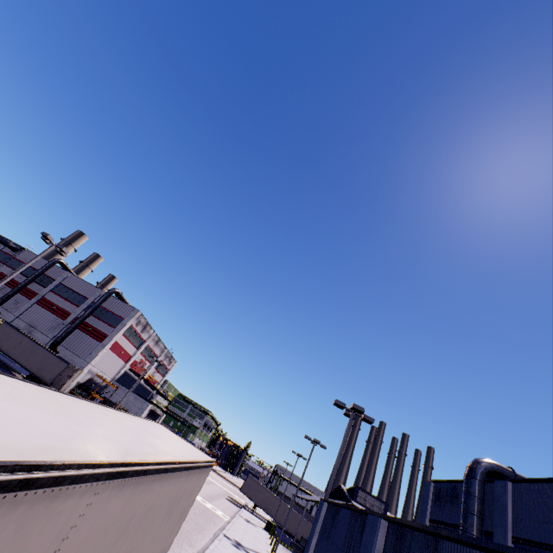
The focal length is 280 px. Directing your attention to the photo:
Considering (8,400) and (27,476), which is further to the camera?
(8,400)

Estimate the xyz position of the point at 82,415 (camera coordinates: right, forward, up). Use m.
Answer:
(-3.59, 5.12, -2.57)

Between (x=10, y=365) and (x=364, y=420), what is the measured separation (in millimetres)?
44355

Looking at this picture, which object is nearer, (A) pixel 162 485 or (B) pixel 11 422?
(B) pixel 11 422

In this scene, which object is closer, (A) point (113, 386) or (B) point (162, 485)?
(B) point (162, 485)

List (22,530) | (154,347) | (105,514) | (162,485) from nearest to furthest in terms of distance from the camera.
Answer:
1. (22,530)
2. (105,514)
3. (162,485)
4. (154,347)

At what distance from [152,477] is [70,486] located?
2.51 m

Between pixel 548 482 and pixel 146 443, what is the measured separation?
55.4 ft

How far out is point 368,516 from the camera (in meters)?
7.54

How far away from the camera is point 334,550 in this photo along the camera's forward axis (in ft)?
31.5

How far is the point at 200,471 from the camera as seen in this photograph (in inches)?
336

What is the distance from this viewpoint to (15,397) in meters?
3.87

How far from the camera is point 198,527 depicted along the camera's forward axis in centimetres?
2038

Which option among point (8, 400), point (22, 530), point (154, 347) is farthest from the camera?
point (154, 347)

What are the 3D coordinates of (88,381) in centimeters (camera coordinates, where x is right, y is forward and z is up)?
(-2833, 4169, -1583)

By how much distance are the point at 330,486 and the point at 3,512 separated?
16077 millimetres

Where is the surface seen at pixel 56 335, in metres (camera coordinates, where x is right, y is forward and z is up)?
(-33.95, 42.69, -9.14)

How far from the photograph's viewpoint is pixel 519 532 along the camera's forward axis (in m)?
12.5

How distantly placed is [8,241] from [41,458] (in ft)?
235

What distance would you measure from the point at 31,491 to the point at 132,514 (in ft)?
10.9

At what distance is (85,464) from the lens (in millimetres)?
3188

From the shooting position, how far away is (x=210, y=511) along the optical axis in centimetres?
2791

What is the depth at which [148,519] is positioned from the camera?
19.1ft
